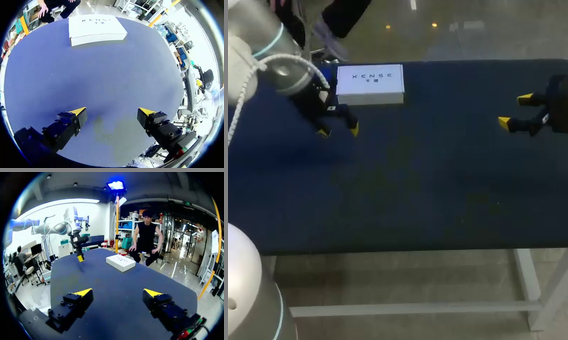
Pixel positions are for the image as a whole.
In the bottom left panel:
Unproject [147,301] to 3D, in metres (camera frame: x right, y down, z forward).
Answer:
(0.042, 0.055, 0.085)

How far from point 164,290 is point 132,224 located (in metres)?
2.932

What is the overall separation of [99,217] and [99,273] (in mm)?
3547

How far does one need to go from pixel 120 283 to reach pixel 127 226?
10.272ft

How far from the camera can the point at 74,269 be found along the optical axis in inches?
19.67

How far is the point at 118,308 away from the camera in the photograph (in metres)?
0.252

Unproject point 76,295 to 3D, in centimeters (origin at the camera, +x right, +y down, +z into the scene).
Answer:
(-4.8, 4.0, 7.1)

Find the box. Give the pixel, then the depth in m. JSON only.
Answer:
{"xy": [121, 262], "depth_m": 0.536}

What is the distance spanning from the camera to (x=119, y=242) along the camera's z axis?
3539 millimetres

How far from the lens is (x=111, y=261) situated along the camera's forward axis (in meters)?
0.566

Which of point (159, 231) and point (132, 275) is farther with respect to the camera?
point (159, 231)

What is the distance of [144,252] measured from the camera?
1.561 metres

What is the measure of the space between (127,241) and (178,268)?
2.296 metres

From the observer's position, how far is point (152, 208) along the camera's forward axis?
2.250m

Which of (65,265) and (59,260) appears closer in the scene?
(65,265)

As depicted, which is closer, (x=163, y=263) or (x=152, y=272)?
(x=152, y=272)

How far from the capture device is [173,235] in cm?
282.8

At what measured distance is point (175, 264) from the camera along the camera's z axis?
2.323m
